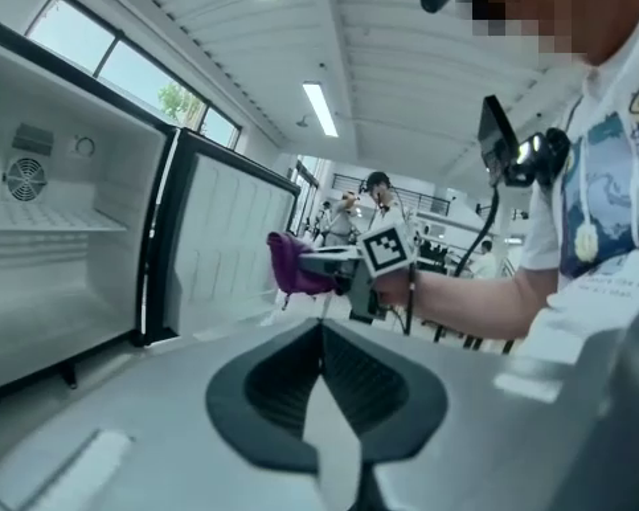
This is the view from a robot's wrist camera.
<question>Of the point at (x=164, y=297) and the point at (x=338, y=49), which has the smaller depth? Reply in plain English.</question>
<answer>It looks like the point at (x=164, y=297) is nearer.</answer>
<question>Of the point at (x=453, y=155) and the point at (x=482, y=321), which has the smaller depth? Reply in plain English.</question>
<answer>It looks like the point at (x=482, y=321) is nearer.</answer>
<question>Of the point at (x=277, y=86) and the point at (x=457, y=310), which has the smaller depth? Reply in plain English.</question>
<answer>It looks like the point at (x=457, y=310) is nearer.</answer>
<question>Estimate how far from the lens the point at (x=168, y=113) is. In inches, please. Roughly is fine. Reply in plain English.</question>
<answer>71 in.</answer>
